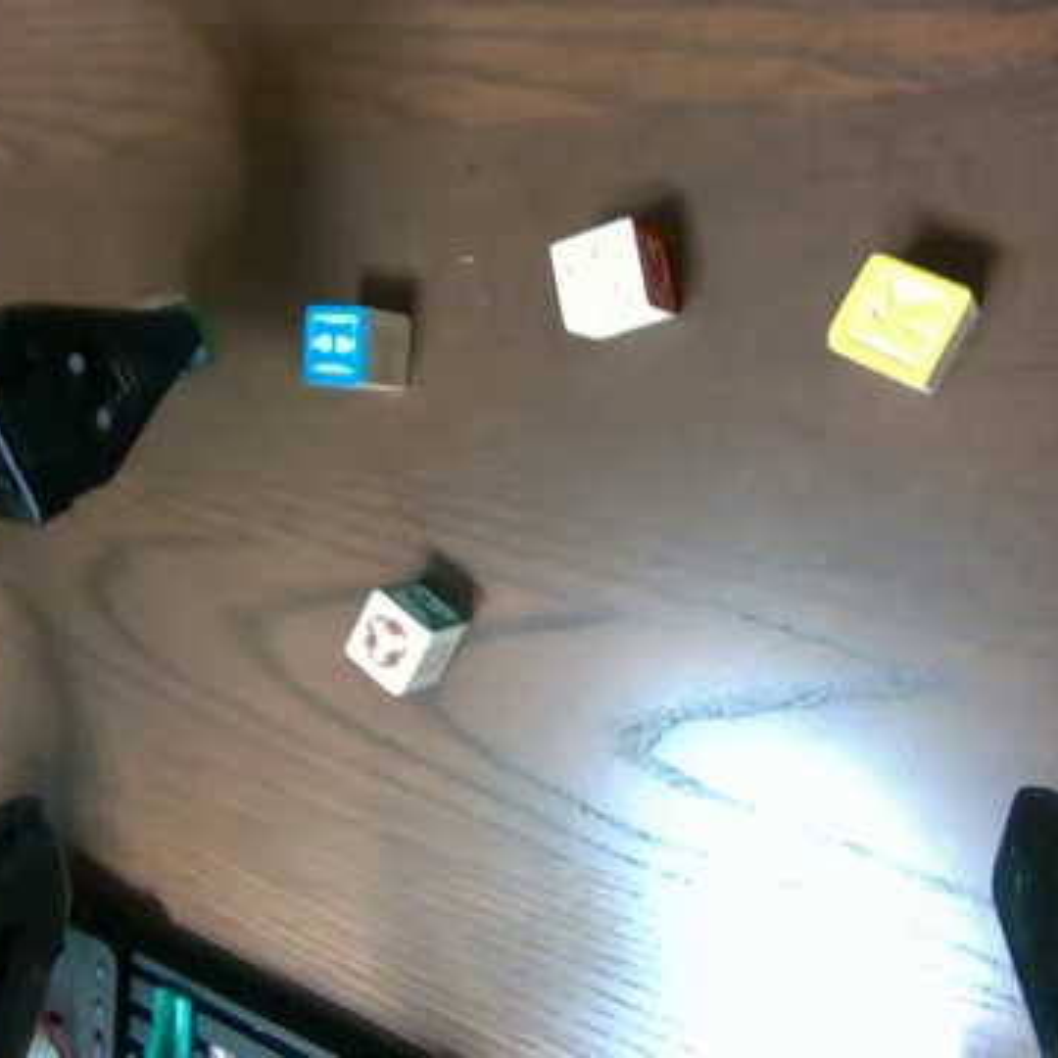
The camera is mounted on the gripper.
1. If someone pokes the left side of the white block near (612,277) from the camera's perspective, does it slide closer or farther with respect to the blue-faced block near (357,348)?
farther
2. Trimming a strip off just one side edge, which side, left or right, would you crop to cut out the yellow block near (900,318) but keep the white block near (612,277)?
right
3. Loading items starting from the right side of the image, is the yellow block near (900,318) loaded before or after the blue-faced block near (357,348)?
before
